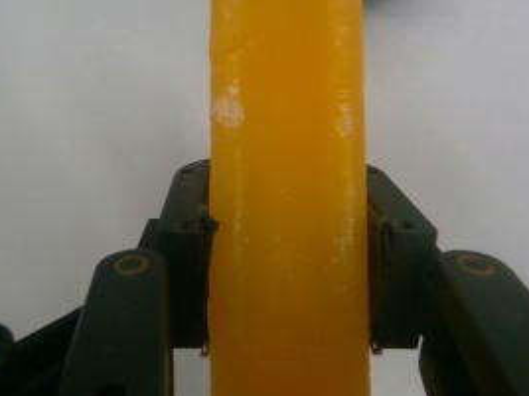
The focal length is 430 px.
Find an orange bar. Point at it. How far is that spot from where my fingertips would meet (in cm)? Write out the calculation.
Where the fingertips would meet: at (274, 196), depth ≈ 11.2 cm
Orange bar: at (289, 272), depth ≈ 8.1 cm
Ahead = object depth − fingertip depth = 8.1 − 11.2 = -3.1 cm
Right of the fingertips ≈ 0.0 cm
Down from the fingertips ≈ 1.3 cm
Straight-line distance = √(ahead² + right² + down²) = √((-3.1)² + 0.0² + 1.3²) = 3.4 cm
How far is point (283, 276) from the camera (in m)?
0.081
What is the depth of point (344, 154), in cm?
8.3
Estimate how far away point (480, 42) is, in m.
0.241
